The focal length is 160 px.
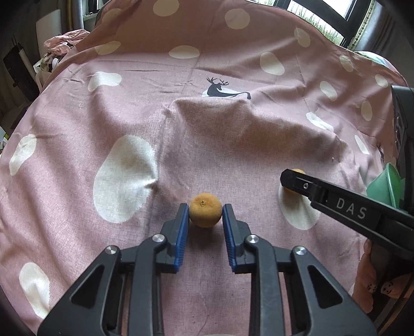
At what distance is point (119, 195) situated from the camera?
0.104 metres

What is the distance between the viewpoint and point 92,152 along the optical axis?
12.9 centimetres

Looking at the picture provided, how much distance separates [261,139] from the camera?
0.541 feet

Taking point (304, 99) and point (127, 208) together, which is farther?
point (304, 99)

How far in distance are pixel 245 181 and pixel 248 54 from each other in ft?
0.977

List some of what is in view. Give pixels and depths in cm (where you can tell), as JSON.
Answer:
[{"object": "stem dimple", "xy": [203, 202], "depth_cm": 11.3}, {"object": "pale green plastic container", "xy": [386, 186]}]

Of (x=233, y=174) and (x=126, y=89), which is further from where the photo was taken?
(x=126, y=89)

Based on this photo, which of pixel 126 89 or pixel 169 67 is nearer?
pixel 126 89

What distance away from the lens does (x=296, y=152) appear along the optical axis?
17.5cm

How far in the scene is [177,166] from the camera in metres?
0.135

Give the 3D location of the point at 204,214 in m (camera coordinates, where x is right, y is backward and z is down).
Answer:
(-0.003, -0.110, 0.033)

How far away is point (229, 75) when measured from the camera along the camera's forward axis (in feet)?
0.838

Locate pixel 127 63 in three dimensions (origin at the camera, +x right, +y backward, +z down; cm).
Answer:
(-15.6, -22.9, -20.7)

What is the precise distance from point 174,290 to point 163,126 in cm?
13.3

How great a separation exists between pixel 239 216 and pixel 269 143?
0.087 meters

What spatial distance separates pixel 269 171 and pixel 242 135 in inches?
1.96

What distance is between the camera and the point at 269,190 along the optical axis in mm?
155

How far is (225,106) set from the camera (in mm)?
158
